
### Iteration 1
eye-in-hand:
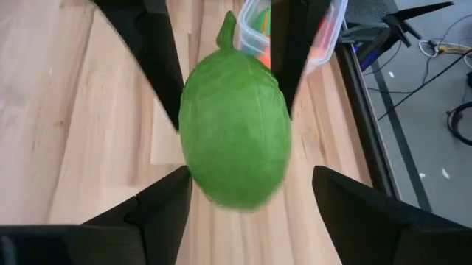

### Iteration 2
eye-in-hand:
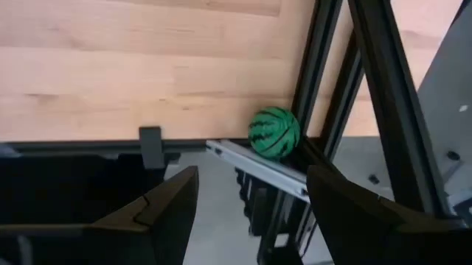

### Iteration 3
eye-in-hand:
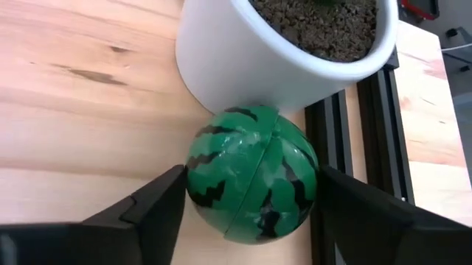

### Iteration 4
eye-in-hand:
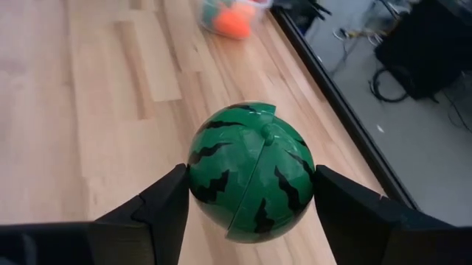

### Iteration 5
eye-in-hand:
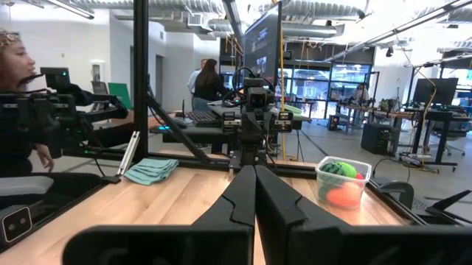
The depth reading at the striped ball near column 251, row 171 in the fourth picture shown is 89mm.
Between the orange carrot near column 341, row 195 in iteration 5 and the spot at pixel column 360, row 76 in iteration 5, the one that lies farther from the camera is the spot at pixel column 360, row 76 in iteration 5.
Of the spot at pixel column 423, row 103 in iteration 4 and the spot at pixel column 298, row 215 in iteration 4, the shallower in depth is the spot at pixel column 298, row 215 in iteration 4.
